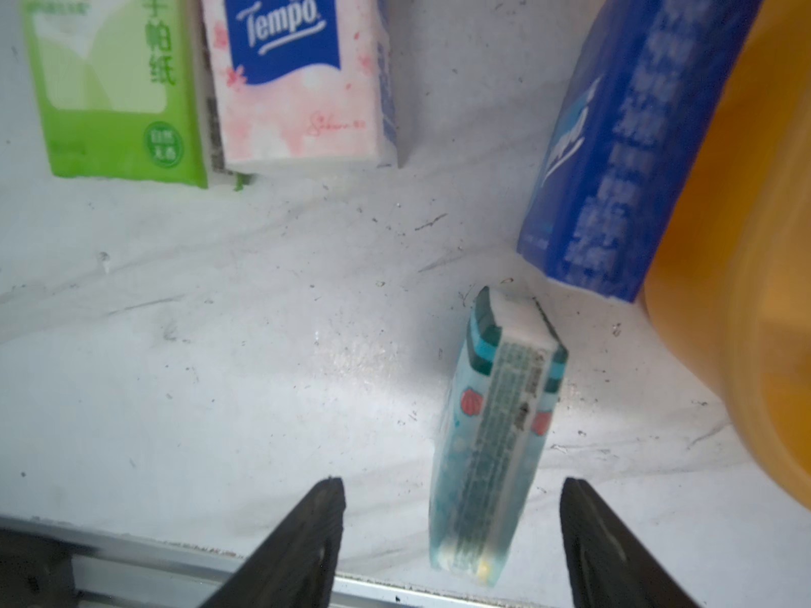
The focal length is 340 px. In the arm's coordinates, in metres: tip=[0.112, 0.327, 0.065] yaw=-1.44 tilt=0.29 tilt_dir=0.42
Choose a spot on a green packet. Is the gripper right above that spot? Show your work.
Green packet: at (115, 79)
Where the gripper would land: (456, 493)
Offset right in the image ≈ -0.107 m
Offset up in the image ≈ 0.111 m
Image right, in the arm's axes = (cos(yaw), sin(yaw)) = (cos(-1.44), sin(-1.44)) = (0.130, -0.991)
Image up, in the arm's axes = (-sin(yaw), cos(yaw)) = (0.991, 0.130)
Move = offset right × image right + offset up × image up = -0.107 × (0.130, -0.991) + 0.111 × (0.991, 0.130) = (0.096, 0.120) m
New position = tip + move = (0.112, 0.327) + (0.096, 0.120) = (0.208, 0.447) m
Length of the move = √(0.096² + 0.120²) = 0.154 m
Lined up (within 0.02 m)? 0.154 ≥ 0.02, so no
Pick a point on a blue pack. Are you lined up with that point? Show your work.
Blue pack: at (659, 51)
Where the gripper would land: (456, 493)
Offset right in the image ≈ 0.043 m
Offset up in the image ≈ 0.103 m
Image right, in the arm's axes = (cos(yaw), sin(yaw)) = (cos(-1.44), sin(-1.44)) = (0.130, -0.991)
Image up, in the arm's axes = (-sin(yaw), cos(yaw)) = (0.991, 0.130)
Move = offset right × image right + offset up × image up = 0.043 × (0.130, -0.991) + 0.103 × (0.991, 0.130) = (0.108, -0.029) m
New position = tip + move = (0.112, 0.327) + (0.108, -0.029) = (0.220, 0.298) m
Length of the move = √(0.108² + (-0.029)²) = 0.112 m
Lined up (within 0.02 m)? 0.112 ≥ 0.02, so no
